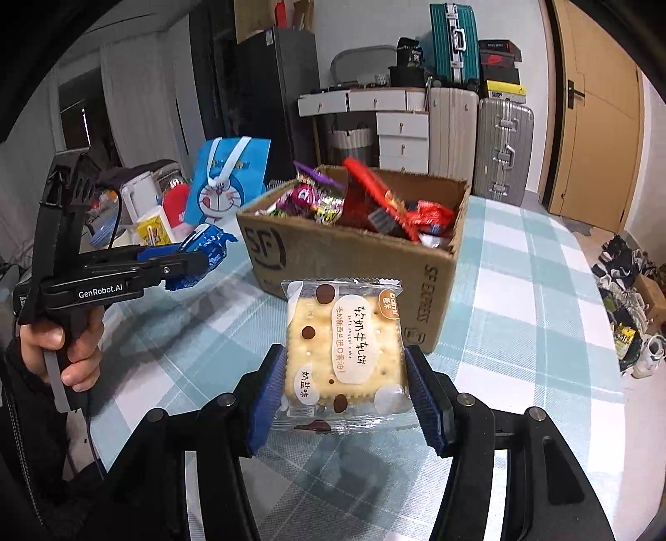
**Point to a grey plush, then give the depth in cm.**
Not in the image.

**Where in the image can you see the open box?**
(354, 258)

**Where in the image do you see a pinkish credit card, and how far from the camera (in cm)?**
No pinkish credit card visible.

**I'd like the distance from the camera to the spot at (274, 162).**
Approx. 200.4 cm.

